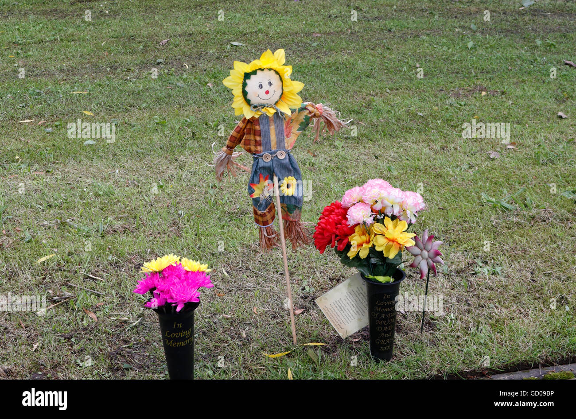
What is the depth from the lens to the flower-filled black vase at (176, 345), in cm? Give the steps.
Edges: (174, 305), (174, 379)
True size across the line of sight: about 33.6 cm
Size in pixels = 379 - 305 = 74 px
Focal length: about 510 px
Depth = focal length * true size / size in pixels = 510 * 33.6 / 74 = 231.6 cm
